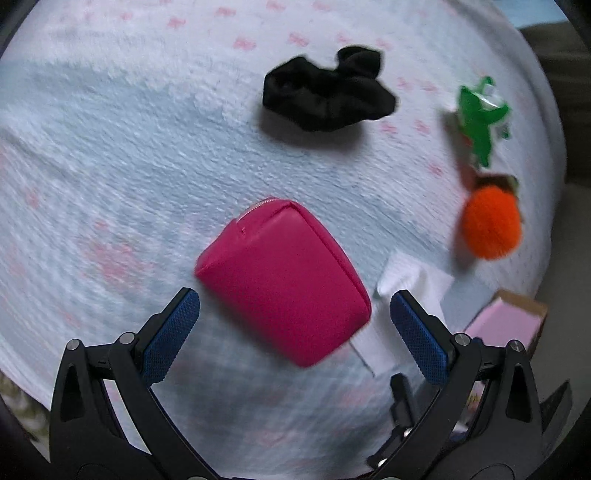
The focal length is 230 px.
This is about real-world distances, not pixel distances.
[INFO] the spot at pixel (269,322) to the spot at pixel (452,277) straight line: 0.197 m
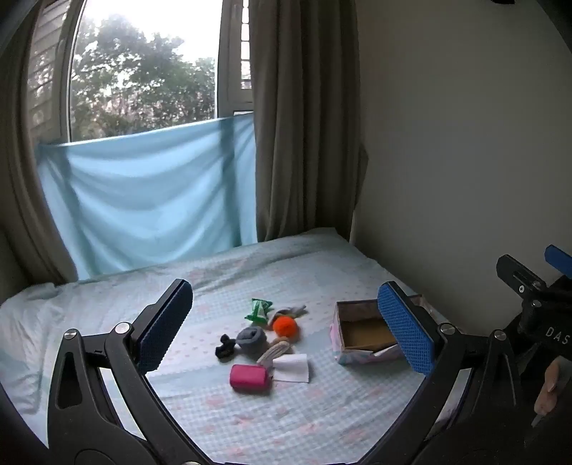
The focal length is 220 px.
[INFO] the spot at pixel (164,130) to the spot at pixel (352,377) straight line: 1.155 m
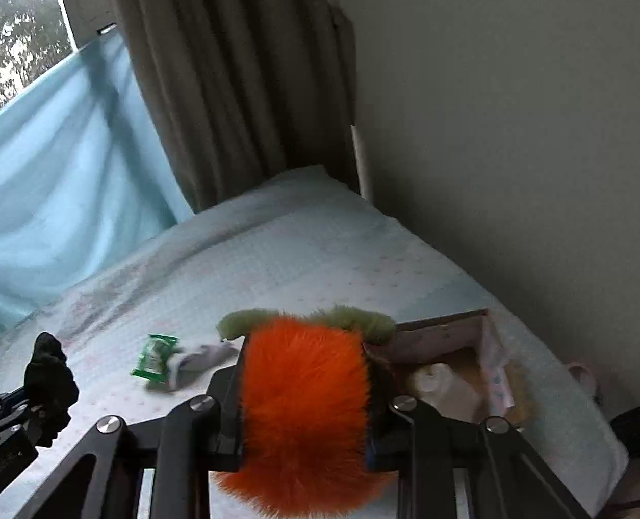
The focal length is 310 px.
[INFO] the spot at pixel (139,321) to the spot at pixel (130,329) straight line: 0.027 m
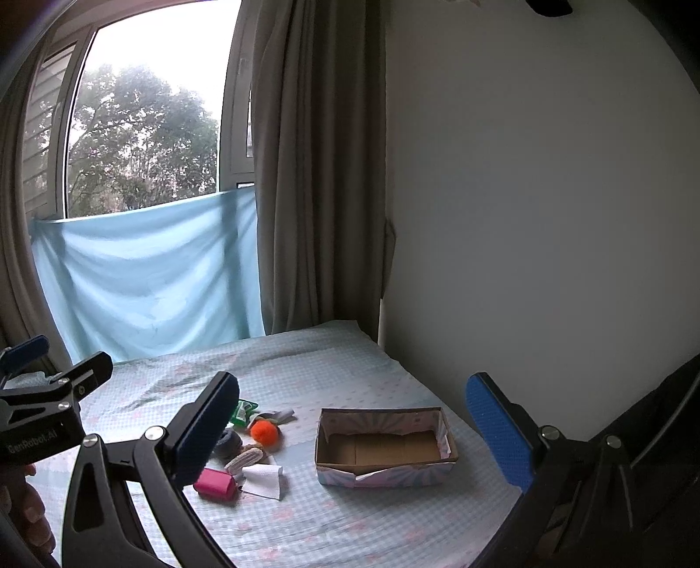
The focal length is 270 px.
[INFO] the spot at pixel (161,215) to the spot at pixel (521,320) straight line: 1.339 m
